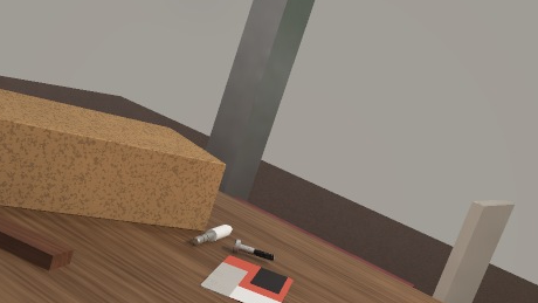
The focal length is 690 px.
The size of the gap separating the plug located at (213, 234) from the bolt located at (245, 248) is 15 millimeters.
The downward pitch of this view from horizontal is 8°.
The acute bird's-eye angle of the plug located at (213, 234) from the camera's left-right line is 70°.
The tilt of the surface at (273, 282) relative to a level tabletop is 0°.
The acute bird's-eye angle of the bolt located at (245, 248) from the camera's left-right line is 0°.
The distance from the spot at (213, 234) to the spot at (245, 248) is 29 millimeters.
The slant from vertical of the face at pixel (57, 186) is 0°.
